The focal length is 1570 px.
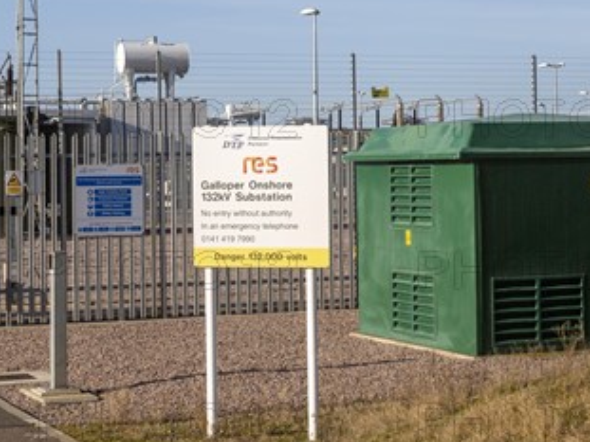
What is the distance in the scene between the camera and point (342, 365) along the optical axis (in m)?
14.4

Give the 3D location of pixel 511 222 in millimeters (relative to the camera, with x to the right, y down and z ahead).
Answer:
(2026, 16, 14823)

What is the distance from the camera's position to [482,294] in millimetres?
14726

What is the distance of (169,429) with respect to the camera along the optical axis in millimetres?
10934

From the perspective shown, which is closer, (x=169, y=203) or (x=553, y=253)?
(x=553, y=253)

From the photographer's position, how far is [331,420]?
11007mm

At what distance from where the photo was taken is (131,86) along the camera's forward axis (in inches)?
1698

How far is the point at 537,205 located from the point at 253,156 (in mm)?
4998

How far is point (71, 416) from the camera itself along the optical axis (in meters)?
11.6

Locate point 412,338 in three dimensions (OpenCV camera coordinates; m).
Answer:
(1.17, 1.17, 15.74)

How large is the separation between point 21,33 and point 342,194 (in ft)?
21.7

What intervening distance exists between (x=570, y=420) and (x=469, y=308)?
5237mm

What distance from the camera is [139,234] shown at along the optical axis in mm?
18165

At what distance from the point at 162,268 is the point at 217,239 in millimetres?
8353

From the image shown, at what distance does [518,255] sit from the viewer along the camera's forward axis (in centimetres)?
1487

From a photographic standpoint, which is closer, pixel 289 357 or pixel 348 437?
pixel 348 437

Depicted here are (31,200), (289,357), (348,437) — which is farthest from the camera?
(31,200)

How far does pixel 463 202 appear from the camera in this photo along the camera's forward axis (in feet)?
48.3

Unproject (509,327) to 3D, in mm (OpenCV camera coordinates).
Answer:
(2008, 995, 14847)

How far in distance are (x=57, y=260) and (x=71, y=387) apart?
1071mm

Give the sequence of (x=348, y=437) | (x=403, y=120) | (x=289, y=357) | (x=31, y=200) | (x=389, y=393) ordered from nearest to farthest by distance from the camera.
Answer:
(x=348, y=437)
(x=389, y=393)
(x=289, y=357)
(x=31, y=200)
(x=403, y=120)

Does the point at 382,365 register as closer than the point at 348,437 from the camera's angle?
No

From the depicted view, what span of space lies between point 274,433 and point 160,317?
8465mm
